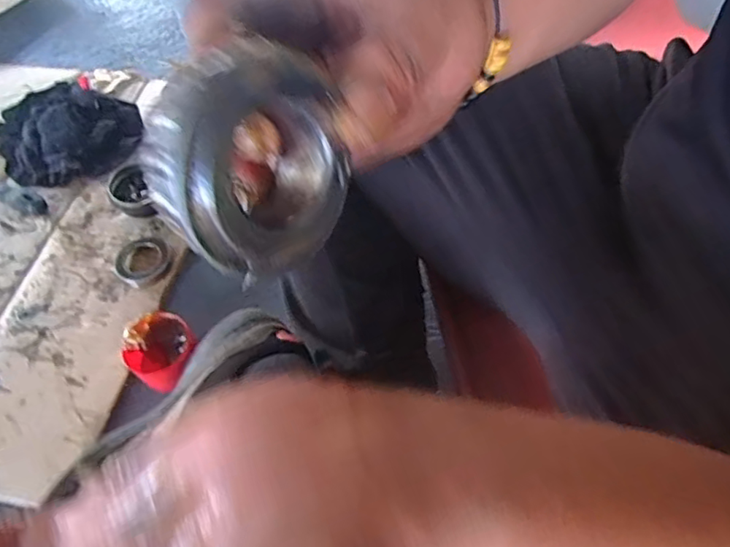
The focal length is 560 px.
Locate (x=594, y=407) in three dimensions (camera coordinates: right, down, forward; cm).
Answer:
(13.6, 7.9, 32.5)

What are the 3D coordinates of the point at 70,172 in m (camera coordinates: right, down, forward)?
(-0.367, -0.126, 0.706)

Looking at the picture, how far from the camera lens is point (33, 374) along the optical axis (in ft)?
1.891

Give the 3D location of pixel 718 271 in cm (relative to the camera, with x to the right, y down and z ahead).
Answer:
(19.3, -0.1, 29.7)

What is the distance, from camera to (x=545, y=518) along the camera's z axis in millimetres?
126

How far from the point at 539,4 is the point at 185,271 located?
0.502 metres

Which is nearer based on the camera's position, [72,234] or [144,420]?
[144,420]

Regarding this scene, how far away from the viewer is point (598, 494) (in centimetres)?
14.1

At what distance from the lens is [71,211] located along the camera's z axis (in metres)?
0.694

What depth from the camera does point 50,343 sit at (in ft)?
1.953

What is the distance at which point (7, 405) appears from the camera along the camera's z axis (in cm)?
56.0

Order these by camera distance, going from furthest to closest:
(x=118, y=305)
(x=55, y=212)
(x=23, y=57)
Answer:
(x=23, y=57)
(x=55, y=212)
(x=118, y=305)

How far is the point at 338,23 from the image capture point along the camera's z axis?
17.9 centimetres

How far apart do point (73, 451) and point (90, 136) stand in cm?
40.2

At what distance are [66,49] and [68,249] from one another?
1.349 feet

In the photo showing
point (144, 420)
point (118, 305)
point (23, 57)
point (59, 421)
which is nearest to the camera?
point (144, 420)

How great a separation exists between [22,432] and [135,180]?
0.980 feet

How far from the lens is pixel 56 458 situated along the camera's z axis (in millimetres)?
531

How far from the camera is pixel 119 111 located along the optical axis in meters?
0.761

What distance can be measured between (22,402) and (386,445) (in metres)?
0.560

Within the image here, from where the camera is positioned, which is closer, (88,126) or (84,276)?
(84,276)

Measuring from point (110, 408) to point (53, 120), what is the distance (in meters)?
0.406
